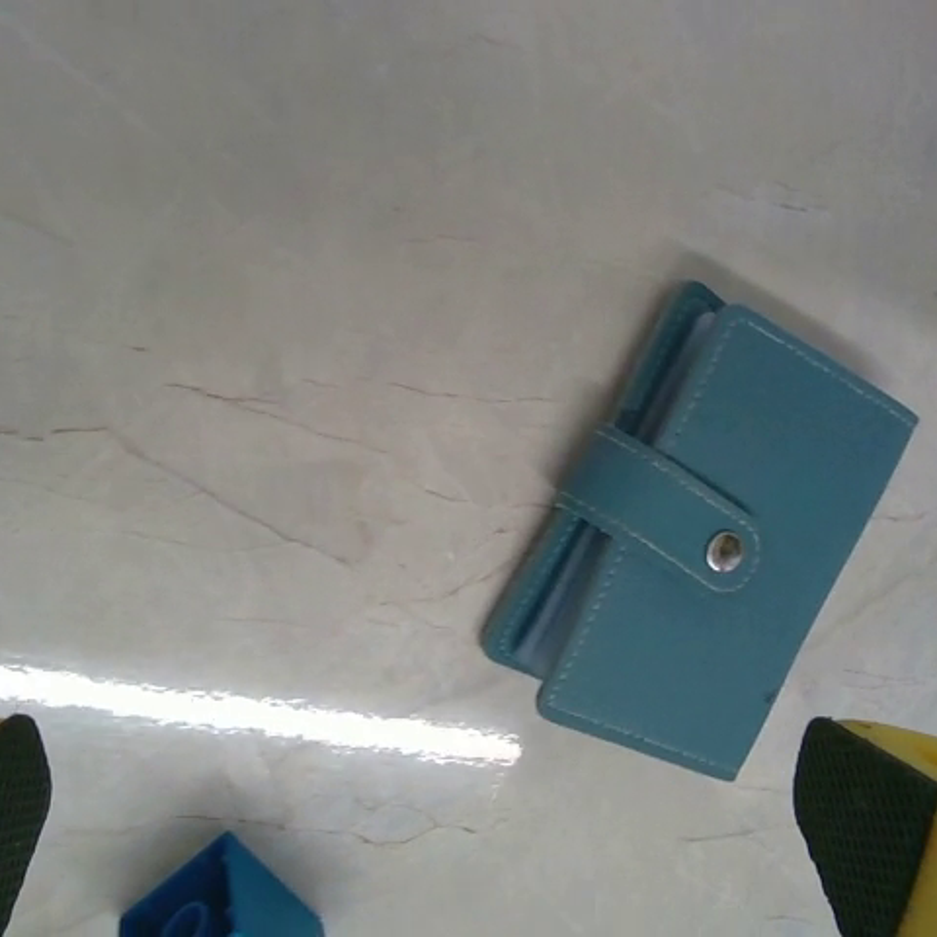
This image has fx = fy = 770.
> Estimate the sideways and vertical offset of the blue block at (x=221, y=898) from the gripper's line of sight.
Left 1.7 inches; down 3.3 inches
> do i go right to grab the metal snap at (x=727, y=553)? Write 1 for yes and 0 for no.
1
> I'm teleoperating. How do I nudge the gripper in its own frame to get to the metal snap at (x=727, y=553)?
Right 2.8 inches; down 0.9 inches; forward 3.2 inches
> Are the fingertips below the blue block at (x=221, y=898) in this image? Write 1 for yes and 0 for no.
0
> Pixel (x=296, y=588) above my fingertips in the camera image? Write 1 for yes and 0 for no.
1
